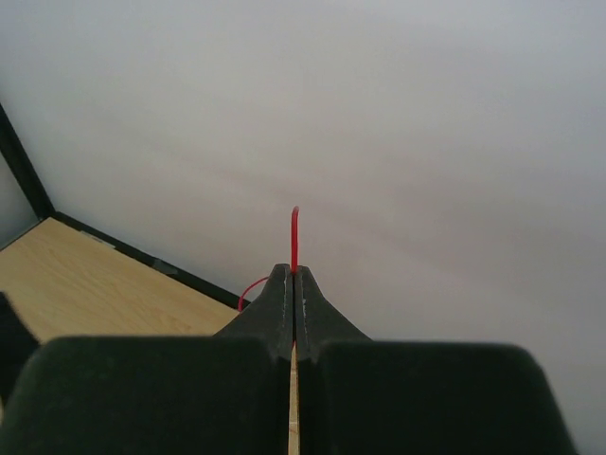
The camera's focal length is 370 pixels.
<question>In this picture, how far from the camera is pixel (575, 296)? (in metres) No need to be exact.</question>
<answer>0.41</answer>
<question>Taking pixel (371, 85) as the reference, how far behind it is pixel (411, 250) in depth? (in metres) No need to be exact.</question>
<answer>0.11</answer>
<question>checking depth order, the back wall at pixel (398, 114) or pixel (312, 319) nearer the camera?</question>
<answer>pixel (312, 319)</answer>
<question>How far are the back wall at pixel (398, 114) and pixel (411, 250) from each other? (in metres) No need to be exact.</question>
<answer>0.18</answer>
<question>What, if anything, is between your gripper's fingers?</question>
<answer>A thin, flexible strand like a wire or cord appears to be held between the fingertips.</answer>
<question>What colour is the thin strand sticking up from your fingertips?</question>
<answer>The strand is red.</answer>
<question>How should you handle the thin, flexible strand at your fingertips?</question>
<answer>Grip it gently and avoid tugging.</answer>
